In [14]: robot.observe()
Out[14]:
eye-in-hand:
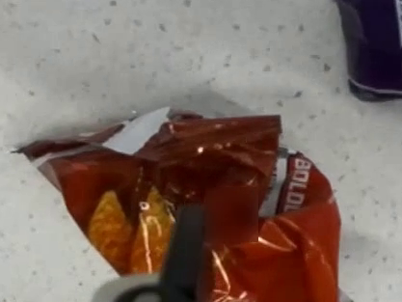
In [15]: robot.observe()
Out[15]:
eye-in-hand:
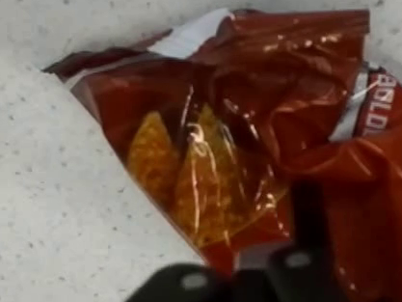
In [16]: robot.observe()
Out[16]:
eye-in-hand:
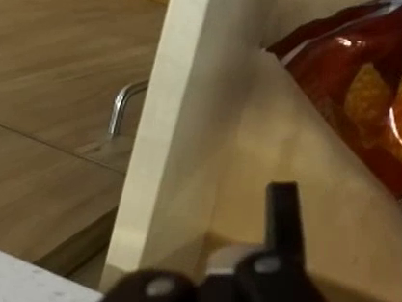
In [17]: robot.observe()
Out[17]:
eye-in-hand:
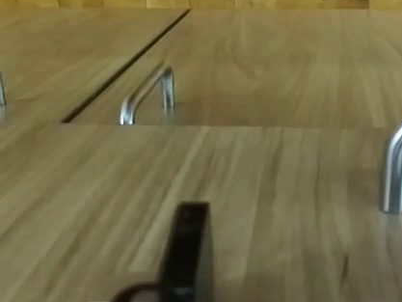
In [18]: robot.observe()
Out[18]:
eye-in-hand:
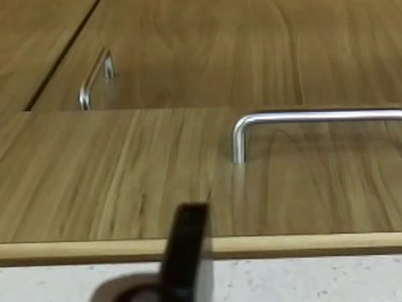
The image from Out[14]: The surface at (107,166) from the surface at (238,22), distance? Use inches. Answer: The distance from the surface at (107,166) to the surface at (238,22) is 2.6 inches.
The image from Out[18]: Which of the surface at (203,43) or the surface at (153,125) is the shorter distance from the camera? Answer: Comparing the surface at (203,43) with the surface at (153,125), the nearer to the camera is the surface at (153,125).
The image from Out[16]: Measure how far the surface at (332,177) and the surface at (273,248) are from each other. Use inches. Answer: The straight-line distance between the surface at (332,177) and the surface at (273,248) is 8.1 inches.
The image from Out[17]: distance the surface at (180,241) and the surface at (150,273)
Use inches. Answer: A string stretched from the surface at (180,241) to the surface at (150,273) would measure 1.8 inches.
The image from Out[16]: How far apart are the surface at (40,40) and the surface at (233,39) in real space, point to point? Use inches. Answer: The surface at (40,40) and the surface at (233,39) are 15.4 inches apart.
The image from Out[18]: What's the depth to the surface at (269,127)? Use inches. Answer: The estimated depth of the surface at (269,127) from the camera is 17.1 inches.
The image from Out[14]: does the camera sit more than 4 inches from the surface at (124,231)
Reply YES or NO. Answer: YES.
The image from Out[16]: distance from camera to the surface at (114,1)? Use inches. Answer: From where the picture was taken, the surface at (114,1) is about 35.9 inches away.
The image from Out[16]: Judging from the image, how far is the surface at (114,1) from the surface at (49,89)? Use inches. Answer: The distance separating the surface at (114,1) and the surface at (49,89) is roughly 16.9 inches.
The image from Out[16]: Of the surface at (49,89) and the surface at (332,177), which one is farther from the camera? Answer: Of the surface at (332,177) and the surface at (49,89), the more remote from the camera is the surface at (49,89).
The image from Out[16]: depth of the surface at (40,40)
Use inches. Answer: In camera coordinates, the surface at (40,40) has a depth of 24.9 inches.
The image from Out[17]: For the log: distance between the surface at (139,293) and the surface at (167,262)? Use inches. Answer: Taking depth into account, the surface at (139,293) and the surface at (167,262) are 0.6 inches apart.
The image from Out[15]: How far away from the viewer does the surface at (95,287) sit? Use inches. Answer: From where the picture was taken, the surface at (95,287) is about 12.0 inches away.
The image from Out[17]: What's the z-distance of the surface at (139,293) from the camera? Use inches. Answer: The surface at (139,293) is at a depth of 4.6 inches.
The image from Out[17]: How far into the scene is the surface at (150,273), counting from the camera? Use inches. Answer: The picture puts the surface at (150,273) at a depth of 7.1 inches.
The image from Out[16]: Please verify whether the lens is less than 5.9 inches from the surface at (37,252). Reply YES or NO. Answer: NO.
